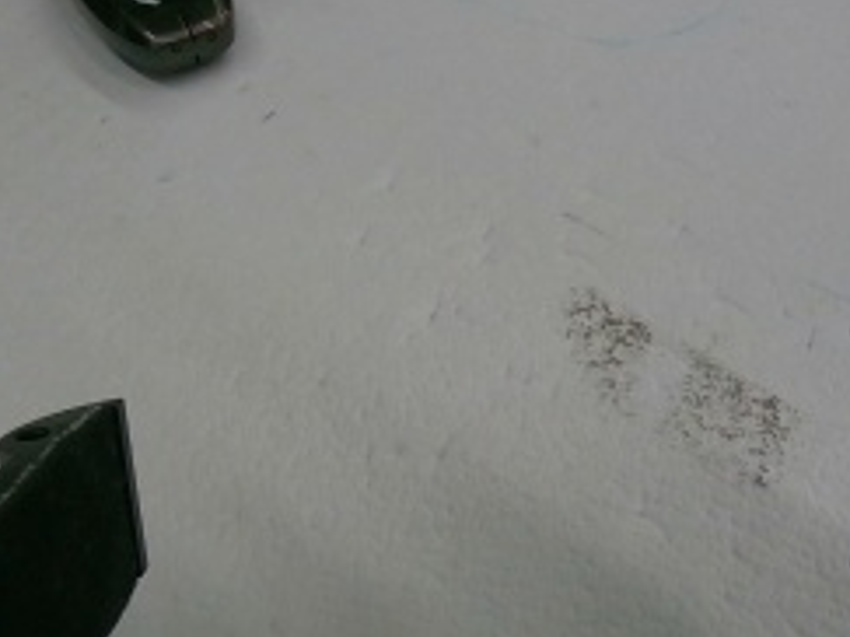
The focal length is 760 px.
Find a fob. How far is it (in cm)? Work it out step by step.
Pixel: (166, 19)
Endpoints: (103, 28), (232, 28)
Span in the image = 232 - 103 = 129 px
Actual span ~ 3.5 cm
Depth = focal length * actual span / span in the image = 760 * 3.5 / 129 = 20.6 cm
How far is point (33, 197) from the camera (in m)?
0.185
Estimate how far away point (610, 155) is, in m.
0.188
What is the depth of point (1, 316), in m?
0.165
